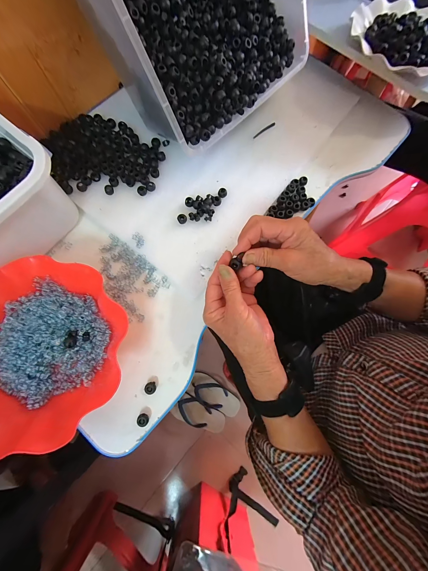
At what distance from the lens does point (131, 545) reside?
73.7cm

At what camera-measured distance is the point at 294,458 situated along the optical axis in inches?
10.40

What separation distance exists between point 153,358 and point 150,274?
128mm

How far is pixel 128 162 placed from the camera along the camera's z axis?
1.276 ft

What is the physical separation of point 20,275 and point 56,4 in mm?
370

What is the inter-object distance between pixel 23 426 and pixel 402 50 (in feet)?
2.50

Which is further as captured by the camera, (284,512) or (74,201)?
(74,201)

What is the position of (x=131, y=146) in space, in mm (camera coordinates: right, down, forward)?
(-145, -243, 394)

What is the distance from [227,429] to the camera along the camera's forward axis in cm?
87.3

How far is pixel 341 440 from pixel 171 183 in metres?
0.46

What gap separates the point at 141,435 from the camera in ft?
1.02

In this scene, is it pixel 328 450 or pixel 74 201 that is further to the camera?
pixel 74 201

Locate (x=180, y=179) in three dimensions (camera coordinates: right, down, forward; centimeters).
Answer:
(-5.9, -18.4, 39.1)

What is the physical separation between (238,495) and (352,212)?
1295 millimetres

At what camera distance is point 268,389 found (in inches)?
10.63

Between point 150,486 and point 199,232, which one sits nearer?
point 199,232

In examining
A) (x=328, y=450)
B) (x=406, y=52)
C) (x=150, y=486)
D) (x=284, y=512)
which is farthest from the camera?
(x=150, y=486)

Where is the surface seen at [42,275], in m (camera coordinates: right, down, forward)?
(-0.240, -0.014, 0.317)

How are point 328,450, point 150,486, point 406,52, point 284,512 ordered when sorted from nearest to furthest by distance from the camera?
point 284,512 → point 328,450 → point 406,52 → point 150,486

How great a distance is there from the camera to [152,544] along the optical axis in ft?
2.52

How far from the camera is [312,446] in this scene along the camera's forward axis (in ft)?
0.89

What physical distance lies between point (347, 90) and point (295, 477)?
2.211 feet

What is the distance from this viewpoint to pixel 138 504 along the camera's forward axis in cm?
82.5
